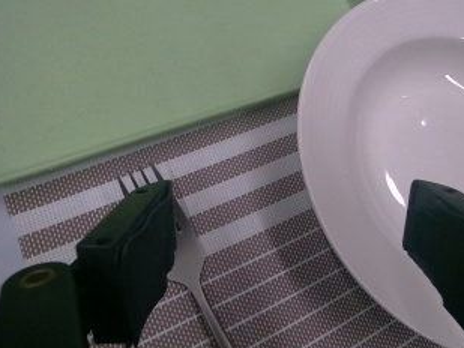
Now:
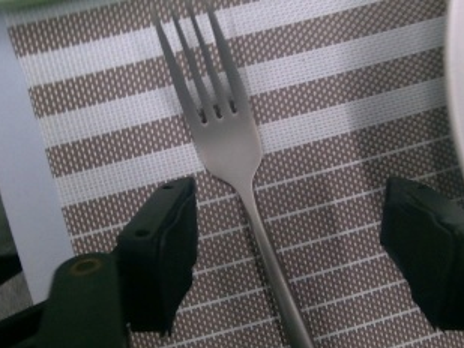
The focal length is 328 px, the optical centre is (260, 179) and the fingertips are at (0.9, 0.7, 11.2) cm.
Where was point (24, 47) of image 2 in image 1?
[16, 208]
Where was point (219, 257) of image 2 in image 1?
[181, 344]
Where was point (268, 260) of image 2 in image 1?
[219, 338]
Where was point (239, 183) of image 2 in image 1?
[189, 281]
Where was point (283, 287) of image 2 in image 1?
out of view
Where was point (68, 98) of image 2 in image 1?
[51, 239]
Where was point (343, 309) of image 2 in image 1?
out of view
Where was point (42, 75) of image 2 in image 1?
[30, 226]
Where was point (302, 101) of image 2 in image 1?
[227, 214]
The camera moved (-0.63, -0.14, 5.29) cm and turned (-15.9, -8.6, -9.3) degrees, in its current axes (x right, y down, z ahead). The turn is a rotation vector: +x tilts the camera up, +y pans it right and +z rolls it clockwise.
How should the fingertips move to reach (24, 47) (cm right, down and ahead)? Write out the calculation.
In image 1: (16, 208)
Lens distortion: small
Corrected for the turn = (16, 208) rotated by (15.9, 8.6, 9.3) degrees = (85, 84)
Shift in x = 85 - 24 = 61 px
Pixels from centre = 85 - 260 = -175 px
Depth = (focal length * move right - pixels from centre * move ahead) / shift = (328 * (-0.63) - (-175) * 5.29) / 61 = (-206.64 - (-925.75)) / 61 = 719.11 / 61 = 11.8 cm
Right of the camera = (x - centre x) * depth / focal length = (24 - 260) * 11.8 / 328 = -8.5 cm
Down from the camera = (y - centre y) * depth / focal length = (47 - 179) * 11.8 / 328 = -4.7 cm
Offset = (right, down, depth) - fingertips = (-8.5, -4.7, 11.8) - (0.9, 0.7, 11.2) = (-9.4, -5.4, 0.6) cm
Would the fingertips close on that exact spot? no
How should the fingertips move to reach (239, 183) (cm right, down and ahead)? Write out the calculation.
In image 1: (189, 281)
Lens distortion: small
Corrected for the turn = (189, 281) rotated by (15.9, 8.6, 9.3) degrees = (234, 178)
Shift in x = 234 - 239 = -5 px, too small to triangulate
Depth ~ 12.6 cm
Right of the camera = (x - centre x) * depth / focal length = (239 - 260) * 12.6 / 328 = -0.8 cm
Down from the camera = (y - centre y) * depth / focal length = (183 - 179) * 12.6 / 328 = 0.2 cm
Offset = (right, down, depth) - fingertips = (-0.8, 0.2, 12.6) - (0.9, 0.7, 11.2) = (-1.7, -0.5, 1.4) cm
Would the fingertips close on that exact spot? maybe
